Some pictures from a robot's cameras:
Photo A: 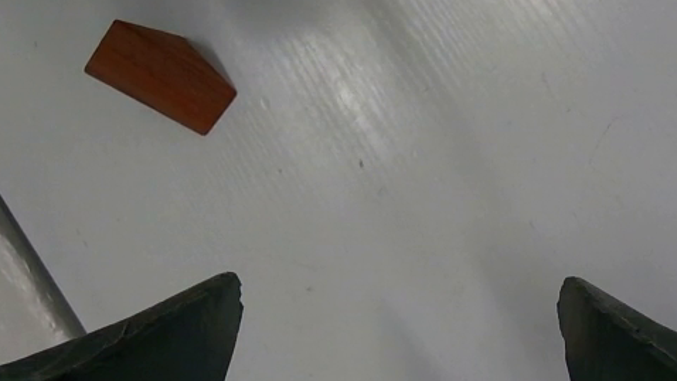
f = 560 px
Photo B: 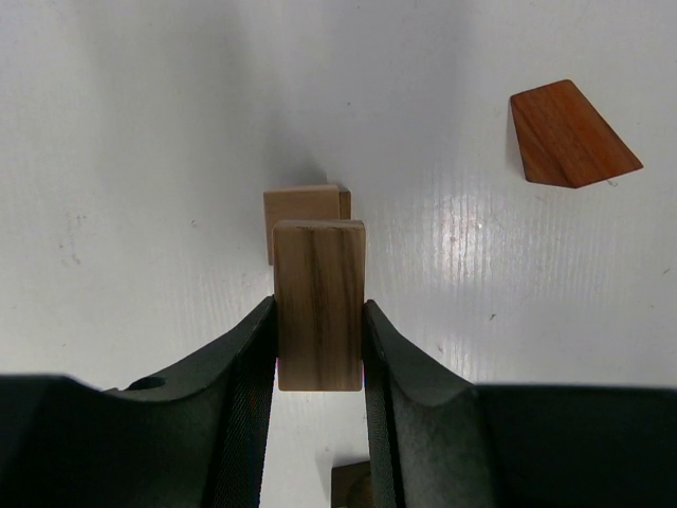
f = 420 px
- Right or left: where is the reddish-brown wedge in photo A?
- left
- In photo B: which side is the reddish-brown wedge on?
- right
